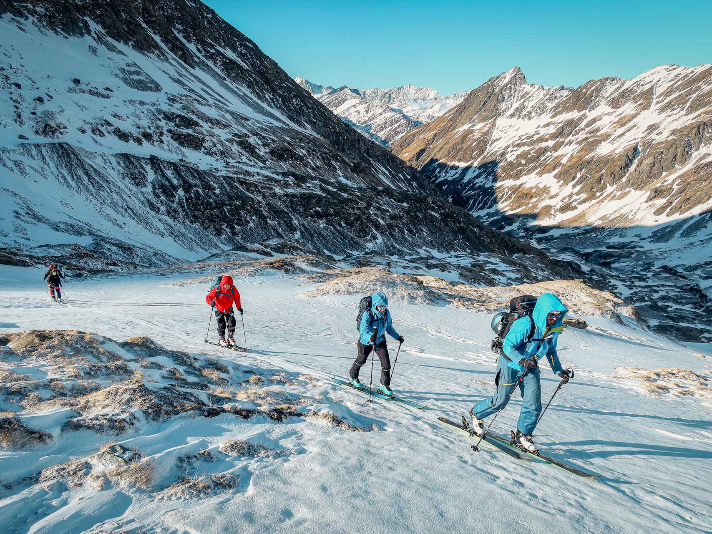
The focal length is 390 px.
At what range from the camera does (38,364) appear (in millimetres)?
7042

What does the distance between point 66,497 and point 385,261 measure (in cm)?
5598

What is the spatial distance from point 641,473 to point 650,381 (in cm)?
935

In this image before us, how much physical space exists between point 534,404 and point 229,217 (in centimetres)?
5975

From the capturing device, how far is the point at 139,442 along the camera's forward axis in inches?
184

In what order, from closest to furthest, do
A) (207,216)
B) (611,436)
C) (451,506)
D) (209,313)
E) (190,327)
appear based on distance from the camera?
(451,506) → (611,436) → (190,327) → (209,313) → (207,216)

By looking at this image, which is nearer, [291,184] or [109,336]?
[109,336]

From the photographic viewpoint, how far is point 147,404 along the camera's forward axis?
18.3 ft

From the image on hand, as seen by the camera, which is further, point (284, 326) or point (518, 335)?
point (284, 326)

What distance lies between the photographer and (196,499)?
12.3ft

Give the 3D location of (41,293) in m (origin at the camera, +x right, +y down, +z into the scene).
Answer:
(-16.90, 1.40, 21.13)

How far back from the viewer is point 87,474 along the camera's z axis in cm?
392

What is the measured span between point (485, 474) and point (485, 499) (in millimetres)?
753

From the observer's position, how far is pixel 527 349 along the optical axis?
601 cm

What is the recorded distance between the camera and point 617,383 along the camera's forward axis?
1281cm

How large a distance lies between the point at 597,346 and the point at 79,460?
2129cm

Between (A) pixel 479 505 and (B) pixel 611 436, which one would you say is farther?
(B) pixel 611 436

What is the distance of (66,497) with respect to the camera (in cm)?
354

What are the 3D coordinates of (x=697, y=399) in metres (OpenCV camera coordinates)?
(10.57, 4.09, 11.66)

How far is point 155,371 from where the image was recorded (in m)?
7.64

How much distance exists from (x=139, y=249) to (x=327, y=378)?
43.5 metres

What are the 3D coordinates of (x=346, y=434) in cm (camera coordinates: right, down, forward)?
(-14, 251, 579)

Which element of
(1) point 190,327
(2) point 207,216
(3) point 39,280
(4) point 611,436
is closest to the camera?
(4) point 611,436
